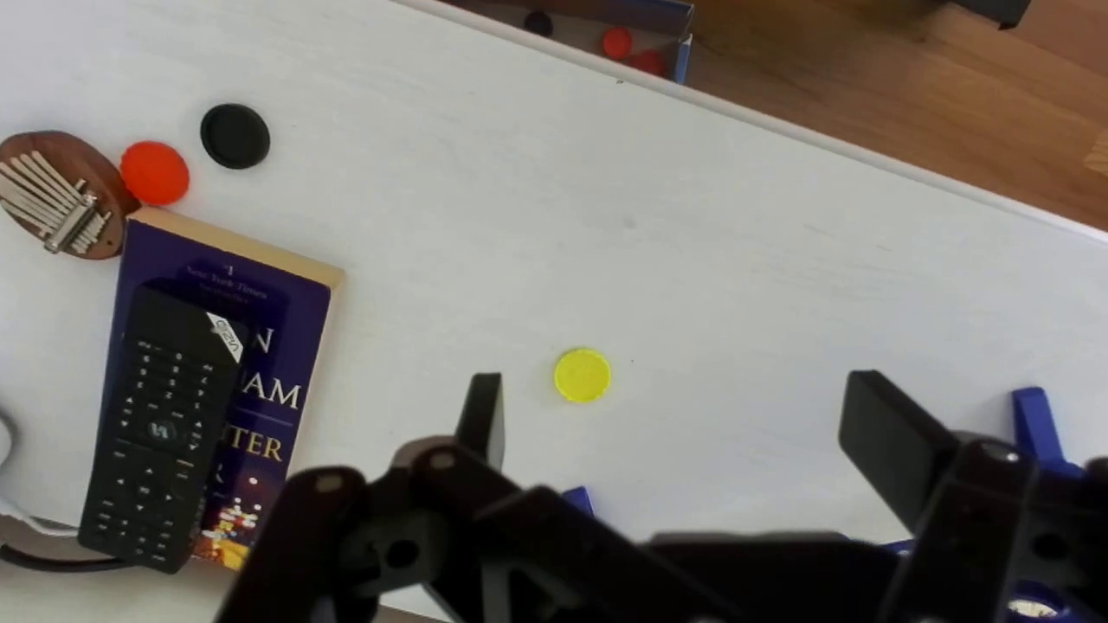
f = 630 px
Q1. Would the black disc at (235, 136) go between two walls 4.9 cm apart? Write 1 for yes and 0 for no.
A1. 1

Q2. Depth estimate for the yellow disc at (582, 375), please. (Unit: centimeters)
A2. 35.7 cm.

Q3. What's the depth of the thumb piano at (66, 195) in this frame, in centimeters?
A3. 30.9 cm.

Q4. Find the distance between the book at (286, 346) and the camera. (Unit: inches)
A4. 12.9 in.

